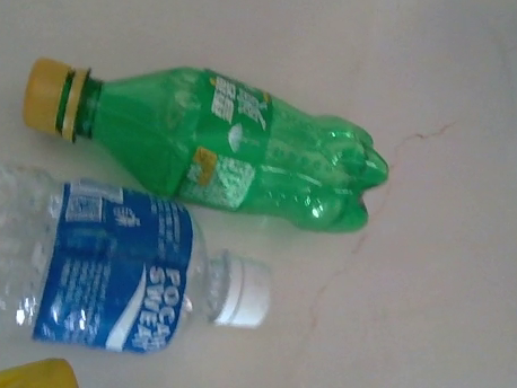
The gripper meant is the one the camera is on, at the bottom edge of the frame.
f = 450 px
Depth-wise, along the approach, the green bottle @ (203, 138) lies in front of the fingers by 107 mm.
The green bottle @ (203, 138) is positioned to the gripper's left.
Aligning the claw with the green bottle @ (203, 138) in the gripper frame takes 38 mm to the left and 22 mm up.
